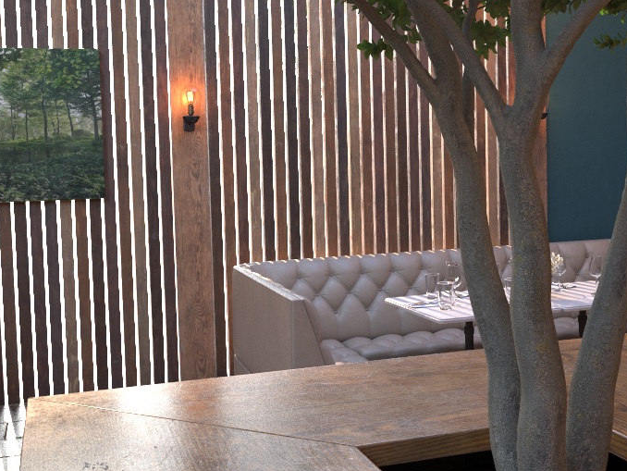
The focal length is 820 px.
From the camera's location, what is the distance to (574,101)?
6.66m

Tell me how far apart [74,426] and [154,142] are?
401 cm

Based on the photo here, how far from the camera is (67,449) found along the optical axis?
1661 mm

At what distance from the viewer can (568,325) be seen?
602cm

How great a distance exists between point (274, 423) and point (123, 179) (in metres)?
4.08

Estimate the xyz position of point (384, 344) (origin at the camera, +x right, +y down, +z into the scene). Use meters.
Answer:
(0.48, 0.74, 5.58)

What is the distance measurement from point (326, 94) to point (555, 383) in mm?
4818

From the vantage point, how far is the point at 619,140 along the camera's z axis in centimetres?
682

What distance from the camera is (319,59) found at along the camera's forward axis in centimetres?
594

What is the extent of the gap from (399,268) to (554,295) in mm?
1238

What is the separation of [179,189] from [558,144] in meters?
3.11

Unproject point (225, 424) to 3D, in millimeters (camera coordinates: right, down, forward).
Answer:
(-191, 408, 1788)

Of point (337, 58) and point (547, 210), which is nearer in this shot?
point (337, 58)

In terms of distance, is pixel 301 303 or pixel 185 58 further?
pixel 185 58

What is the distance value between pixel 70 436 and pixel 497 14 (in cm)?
148

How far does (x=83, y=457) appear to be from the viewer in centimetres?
161

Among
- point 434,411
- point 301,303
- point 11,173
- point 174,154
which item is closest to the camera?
point 434,411

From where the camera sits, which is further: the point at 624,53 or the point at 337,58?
the point at 624,53

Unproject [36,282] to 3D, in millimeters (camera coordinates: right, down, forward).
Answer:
(-1843, 312, 5479)

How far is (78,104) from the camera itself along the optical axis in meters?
5.40

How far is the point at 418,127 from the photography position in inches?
247

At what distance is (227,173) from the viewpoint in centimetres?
581

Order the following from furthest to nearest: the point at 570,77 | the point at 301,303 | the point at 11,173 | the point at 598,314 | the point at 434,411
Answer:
the point at 570,77 > the point at 11,173 > the point at 301,303 > the point at 434,411 > the point at 598,314
